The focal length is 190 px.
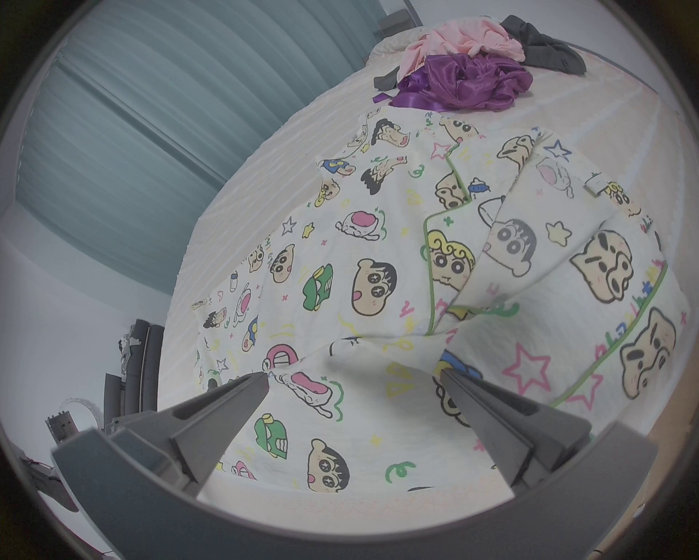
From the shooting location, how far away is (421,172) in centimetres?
16.8

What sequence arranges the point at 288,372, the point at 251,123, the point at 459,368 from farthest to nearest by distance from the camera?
1. the point at 251,123
2. the point at 288,372
3. the point at 459,368

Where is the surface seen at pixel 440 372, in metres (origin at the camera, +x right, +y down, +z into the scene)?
(0.052, 0.052, 0.095)

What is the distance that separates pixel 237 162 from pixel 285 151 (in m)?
1.010

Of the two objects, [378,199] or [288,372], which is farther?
[378,199]

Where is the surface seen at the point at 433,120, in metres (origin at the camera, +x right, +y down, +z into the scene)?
(0.101, -0.193, 0.173)

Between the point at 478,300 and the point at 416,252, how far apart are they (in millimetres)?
56

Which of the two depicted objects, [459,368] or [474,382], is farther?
[459,368]

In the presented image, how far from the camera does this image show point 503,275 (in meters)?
0.105

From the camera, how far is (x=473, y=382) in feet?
0.215

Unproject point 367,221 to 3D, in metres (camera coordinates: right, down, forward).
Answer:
(0.019, -0.059, 0.185)

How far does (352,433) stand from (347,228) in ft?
0.593

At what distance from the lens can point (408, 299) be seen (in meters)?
0.131

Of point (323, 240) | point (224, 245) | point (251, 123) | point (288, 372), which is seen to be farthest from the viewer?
point (251, 123)

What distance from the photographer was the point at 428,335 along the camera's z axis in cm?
11.2

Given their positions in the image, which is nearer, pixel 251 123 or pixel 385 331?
pixel 385 331

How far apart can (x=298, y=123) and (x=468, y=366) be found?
92.1cm

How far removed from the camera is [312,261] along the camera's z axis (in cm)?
20.6

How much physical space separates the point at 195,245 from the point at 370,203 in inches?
37.04

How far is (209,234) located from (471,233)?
801mm

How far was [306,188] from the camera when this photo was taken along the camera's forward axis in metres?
0.297

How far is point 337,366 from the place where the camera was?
0.434 feet

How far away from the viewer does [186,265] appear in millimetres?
713
